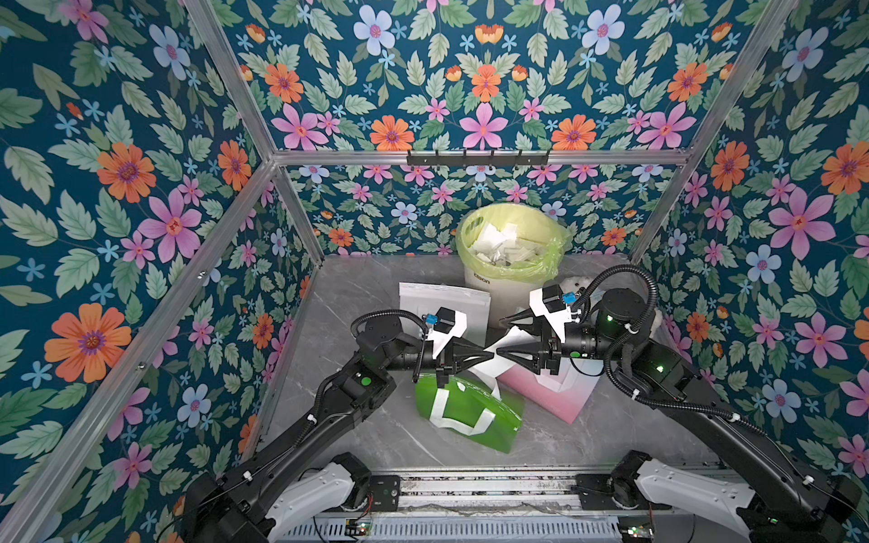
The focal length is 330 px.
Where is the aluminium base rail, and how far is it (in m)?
(468, 492), 0.763 m
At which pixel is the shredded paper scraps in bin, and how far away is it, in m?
(504, 246), 1.018 m
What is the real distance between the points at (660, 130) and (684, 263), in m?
0.392
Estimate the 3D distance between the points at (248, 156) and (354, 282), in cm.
47.0
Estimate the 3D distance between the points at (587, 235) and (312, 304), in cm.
98.8
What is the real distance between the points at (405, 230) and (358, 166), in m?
0.267
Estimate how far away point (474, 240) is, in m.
0.987
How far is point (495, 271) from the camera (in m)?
0.800
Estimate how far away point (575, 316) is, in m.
0.511
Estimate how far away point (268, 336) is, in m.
0.980
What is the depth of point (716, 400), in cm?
45.0
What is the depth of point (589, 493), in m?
0.747
